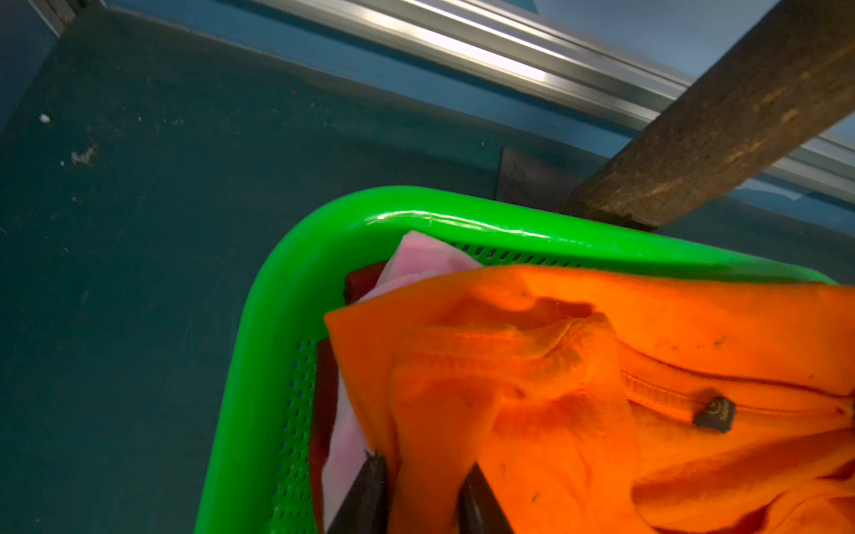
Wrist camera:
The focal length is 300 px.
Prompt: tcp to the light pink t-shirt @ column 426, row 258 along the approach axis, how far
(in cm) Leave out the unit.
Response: 5.8

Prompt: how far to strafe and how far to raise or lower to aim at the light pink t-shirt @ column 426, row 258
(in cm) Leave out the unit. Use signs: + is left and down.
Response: -0.1, -3.6

